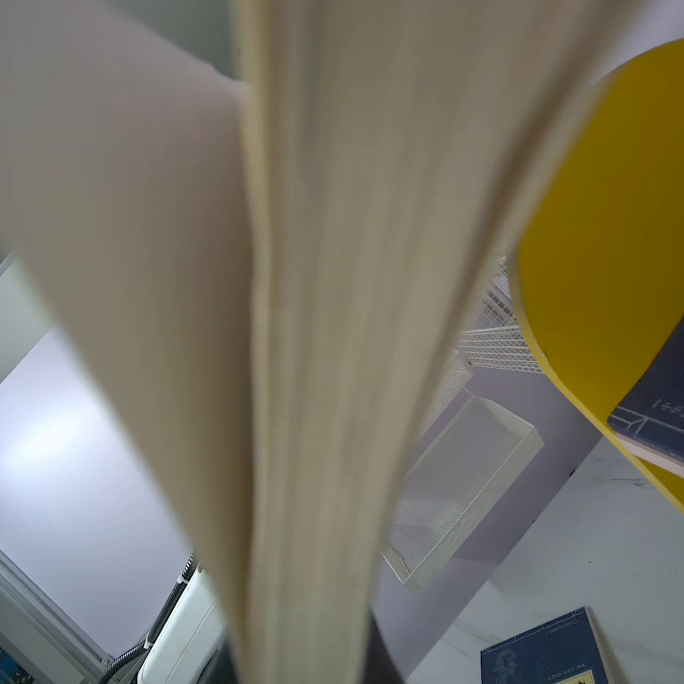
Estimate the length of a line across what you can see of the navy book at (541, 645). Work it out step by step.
Actual size ≈ 15.5 cm
Edges: (493, 645), (598, 645)
Apparent size = 598 - 493 = 105 px
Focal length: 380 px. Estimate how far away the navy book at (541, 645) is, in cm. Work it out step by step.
Distance = focal length · actual size / apparent size = 380 · 15.5 / 105 = 56.1 cm
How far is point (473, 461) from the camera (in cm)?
69.4
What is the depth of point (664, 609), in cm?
48.8
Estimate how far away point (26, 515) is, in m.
0.74
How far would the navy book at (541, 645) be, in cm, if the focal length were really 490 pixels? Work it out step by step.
Distance = focal length · actual size / apparent size = 490 · 15.5 / 105 = 72.3 cm
